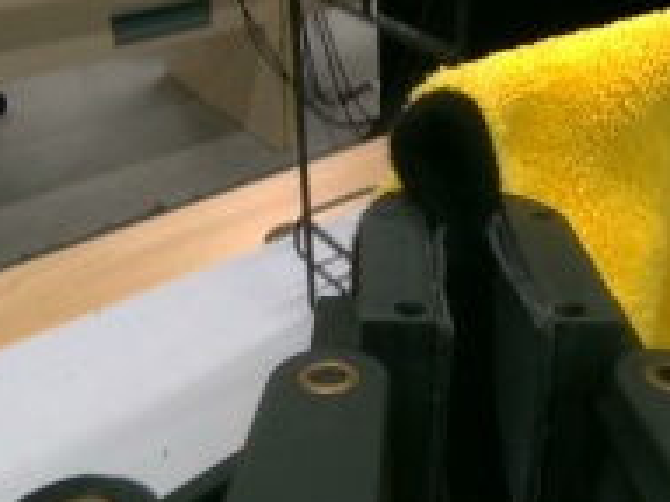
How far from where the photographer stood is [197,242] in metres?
0.52

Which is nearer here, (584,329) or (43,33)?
(584,329)

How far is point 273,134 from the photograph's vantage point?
72.14 inches

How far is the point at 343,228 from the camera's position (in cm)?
50.6

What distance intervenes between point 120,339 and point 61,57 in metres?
1.16

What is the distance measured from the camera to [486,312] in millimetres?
93

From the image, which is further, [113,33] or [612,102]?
[113,33]

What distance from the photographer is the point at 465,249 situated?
0.09 m

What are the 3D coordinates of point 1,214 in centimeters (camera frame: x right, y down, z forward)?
(-69.3, -7.8, 161.3)

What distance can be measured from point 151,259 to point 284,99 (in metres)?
1.30

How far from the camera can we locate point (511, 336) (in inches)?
3.32

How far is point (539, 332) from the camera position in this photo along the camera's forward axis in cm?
7.4

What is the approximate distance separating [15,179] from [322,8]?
2.606 ft

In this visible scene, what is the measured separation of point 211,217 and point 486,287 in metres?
0.46

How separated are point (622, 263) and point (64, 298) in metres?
0.40

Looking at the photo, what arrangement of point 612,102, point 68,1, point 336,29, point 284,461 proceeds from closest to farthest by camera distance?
point 284,461 → point 612,102 → point 68,1 → point 336,29

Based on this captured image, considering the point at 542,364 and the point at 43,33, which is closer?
the point at 542,364

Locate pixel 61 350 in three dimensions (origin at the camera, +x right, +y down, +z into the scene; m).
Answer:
(-0.143, 0.052, 0.407)

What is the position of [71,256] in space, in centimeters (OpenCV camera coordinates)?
(-17.3, 0.3, 50.8)

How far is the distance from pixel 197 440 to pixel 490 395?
0.29 metres

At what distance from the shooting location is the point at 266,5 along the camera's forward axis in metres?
1.62

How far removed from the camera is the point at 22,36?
4.473 feet

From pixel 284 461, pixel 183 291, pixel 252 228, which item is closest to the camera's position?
pixel 284 461
